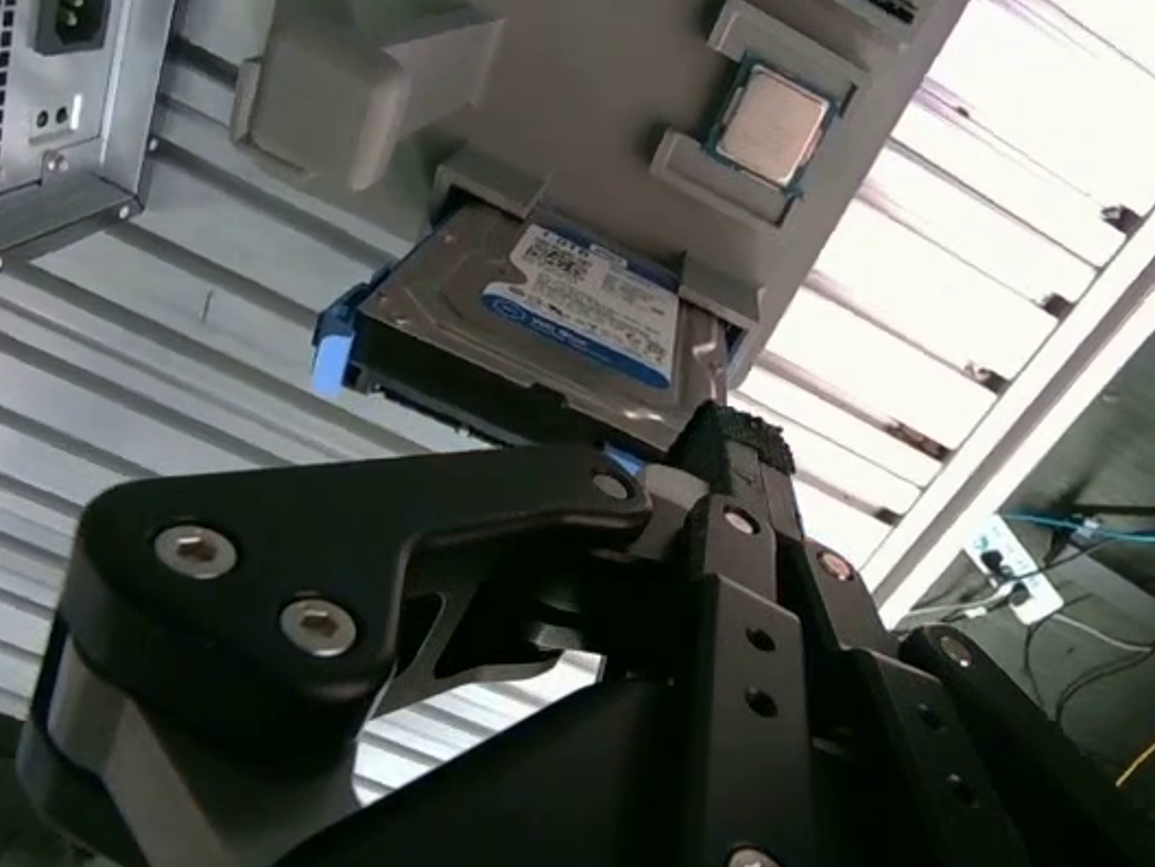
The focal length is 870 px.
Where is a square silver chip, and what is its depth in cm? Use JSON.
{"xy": [774, 123], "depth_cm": 30.7}
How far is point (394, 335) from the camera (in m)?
0.212
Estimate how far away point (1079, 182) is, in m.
0.333
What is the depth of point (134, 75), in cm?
31.5
